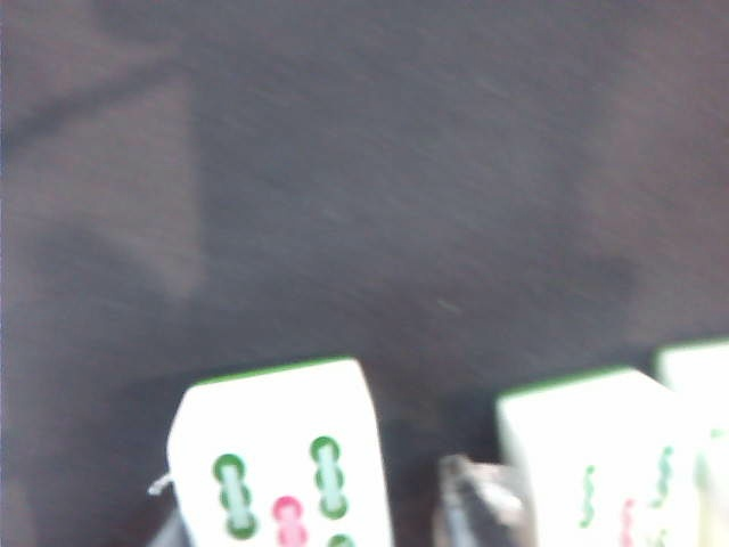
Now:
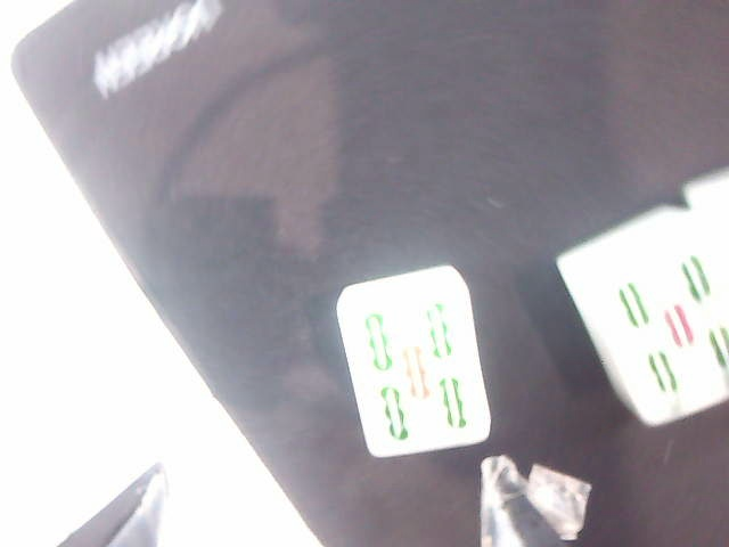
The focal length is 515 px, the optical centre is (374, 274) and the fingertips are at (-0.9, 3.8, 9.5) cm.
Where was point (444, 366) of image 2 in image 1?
[336, 528]
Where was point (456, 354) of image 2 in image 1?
[353, 515]
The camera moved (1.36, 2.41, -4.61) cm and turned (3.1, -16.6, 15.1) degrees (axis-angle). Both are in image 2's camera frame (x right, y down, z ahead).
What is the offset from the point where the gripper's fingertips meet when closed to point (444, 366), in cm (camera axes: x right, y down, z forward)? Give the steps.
Match in image 1: (336, 528)
Lens distortion: small
Without the rotation = (336, 528) rotated by (-3.1, 16.6, -15.1) degrees = (564, 556)
Shift in y = 556 - 366 = 190 px
Pixels from centre = 556 - 274 = 282 px
Depth = (focal length * move down - pixels from centre * move ahead) / shift = (515 * 2.41 - 282 * (-4.61)) / 190 = (1241.15 - (-1300.02)) / 190 = 2541.17 / 190 = 13.4 cm
Right of the camera = (x - centre x) * depth / focal length = (444 - 374) * 13.4 / 515 = 1.8 cm
Down from the camera = (y - centre y) * depth / focal length = (366 - 274) * 13.4 / 515 = 2.4 cm
From the fingertips = (right, down, depth) - fingertips = (1.8, 2.4, 13.4) - (-0.9, 3.8, 9.5) = (2.7, -1.4, 3.9) cm
Between the fingers? no
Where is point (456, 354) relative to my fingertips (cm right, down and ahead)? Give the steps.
Match in image 1: (353, 515)
Lens distortion: small
Without the rotation = (353, 515) rotated by (-3.1, 16.6, -15.1) degrees = (579, 539)
Shift in y = 539 - 354 = 185 px
Pixels from centre = 539 - 274 = 265 px
Depth = (focal length * move down - pixels from centre * move ahead) / shift = (515 * 2.41 - 265 * (-4.61)) / 185 = (1241.15 - (-1221.65)) / 185 = 2462.8 / 185 = 13.3 cm
Right of the camera = (x - centre x) * depth / focal length = (456 - 374) * 13.3 / 515 = 2.1 cm
Down from the camera = (y - centre y) * depth / focal length = (354 - 274) * 13.3 / 515 = 2.1 cm
From the fingertips = (right, down, depth) - fingertips = (2.1, 2.1, 13.3) - (-0.9, 3.8, 9.5) = (3.0, -1.7, 3.8) cm
Between the fingers? no
